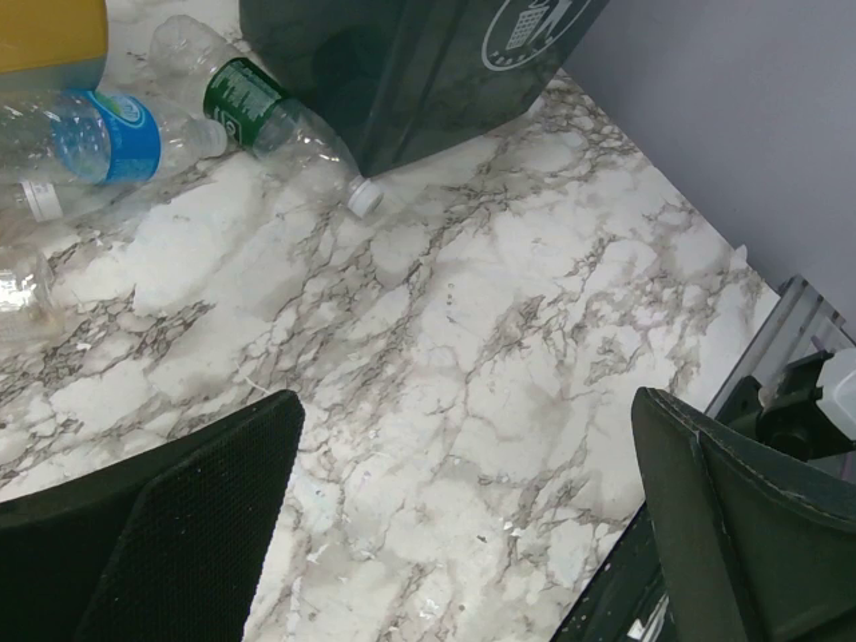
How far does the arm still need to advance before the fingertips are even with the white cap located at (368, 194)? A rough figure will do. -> 34 cm.
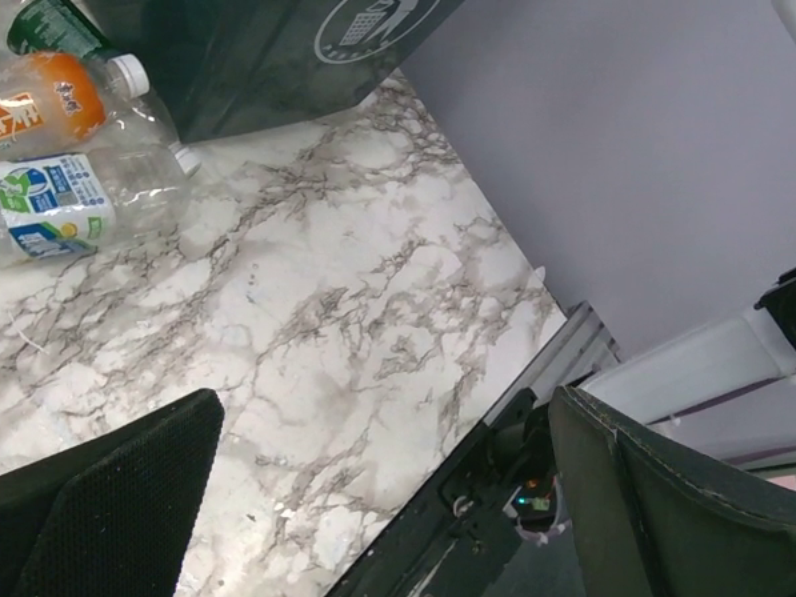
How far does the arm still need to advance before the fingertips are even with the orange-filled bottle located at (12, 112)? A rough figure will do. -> 28 cm.
